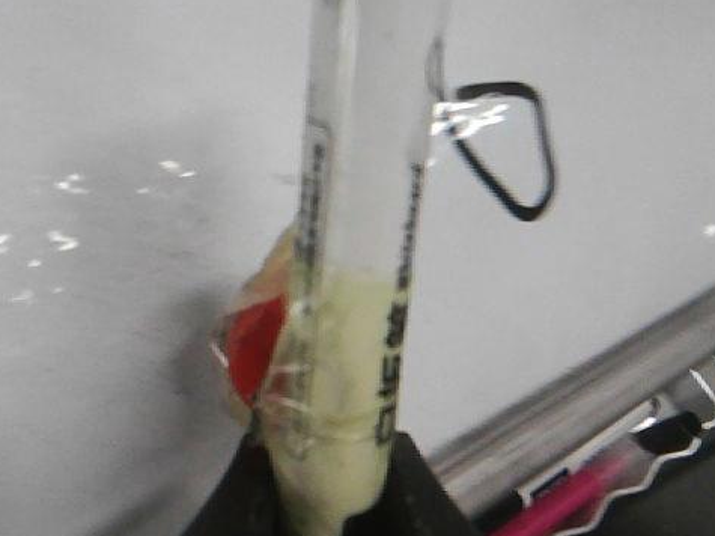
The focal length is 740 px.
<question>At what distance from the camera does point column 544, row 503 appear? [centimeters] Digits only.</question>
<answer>35.9</answer>
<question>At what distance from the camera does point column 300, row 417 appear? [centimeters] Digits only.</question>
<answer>9.1</answer>
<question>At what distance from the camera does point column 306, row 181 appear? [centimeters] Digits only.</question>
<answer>8.6</answer>
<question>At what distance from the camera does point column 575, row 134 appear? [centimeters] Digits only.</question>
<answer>19.1</answer>
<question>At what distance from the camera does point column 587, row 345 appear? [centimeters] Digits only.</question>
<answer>20.6</answer>
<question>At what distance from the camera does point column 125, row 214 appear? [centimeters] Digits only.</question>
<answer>12.8</answer>
